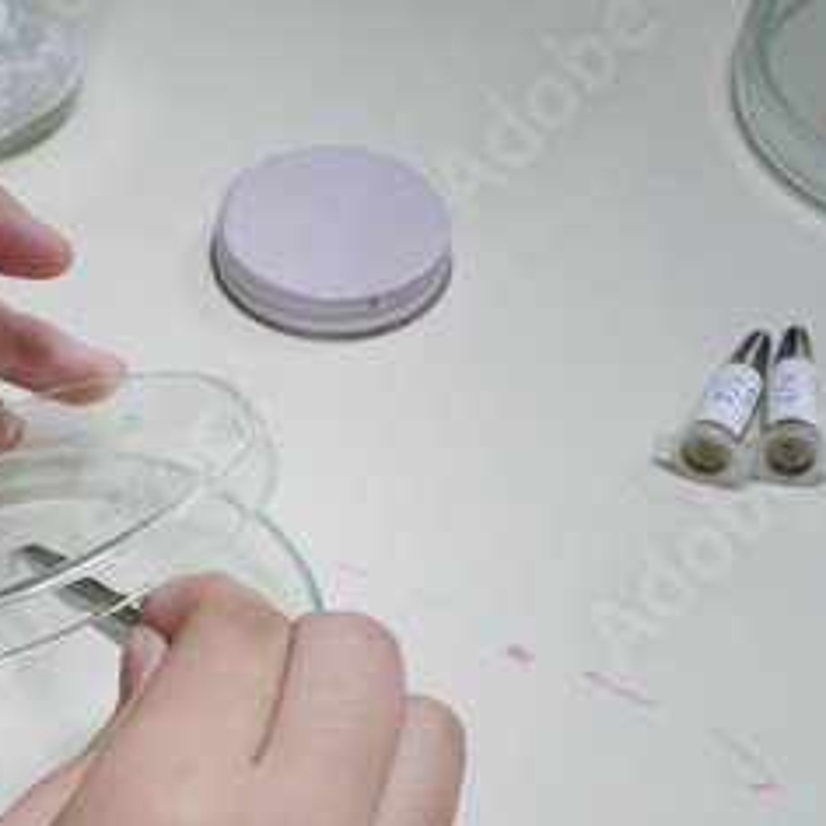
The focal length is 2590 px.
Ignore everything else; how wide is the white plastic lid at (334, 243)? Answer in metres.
The white plastic lid at (334, 243): about 0.051 metres.

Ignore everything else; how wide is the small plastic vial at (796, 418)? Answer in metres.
The small plastic vial at (796, 418): about 0.011 metres.

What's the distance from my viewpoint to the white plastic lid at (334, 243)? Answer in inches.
Roughly 22.2 inches from the viewpoint.

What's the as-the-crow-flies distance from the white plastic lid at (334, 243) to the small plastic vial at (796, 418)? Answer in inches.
I get 4.2 inches.

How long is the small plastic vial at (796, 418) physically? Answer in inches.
That's around 1.2 inches.

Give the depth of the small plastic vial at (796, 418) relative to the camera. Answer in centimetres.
The small plastic vial at (796, 418) sits about 51.9 centimetres away.

